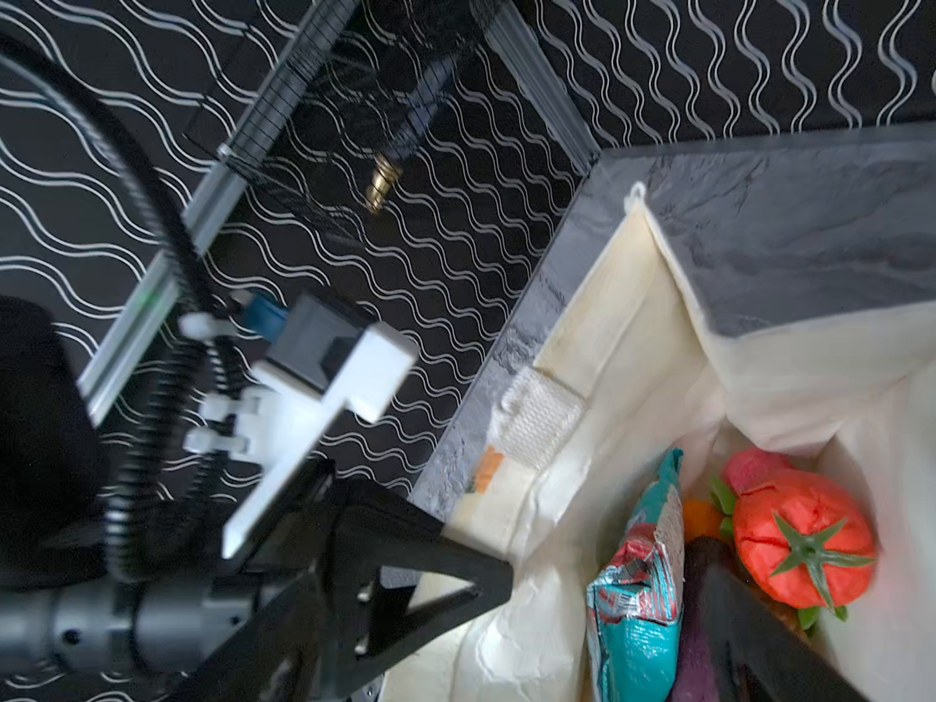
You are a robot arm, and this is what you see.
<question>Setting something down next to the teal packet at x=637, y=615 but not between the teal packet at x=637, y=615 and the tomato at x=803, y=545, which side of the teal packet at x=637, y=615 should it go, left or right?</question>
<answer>Left.</answer>
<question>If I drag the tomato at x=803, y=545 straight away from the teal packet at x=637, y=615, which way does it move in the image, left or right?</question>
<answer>Right.</answer>
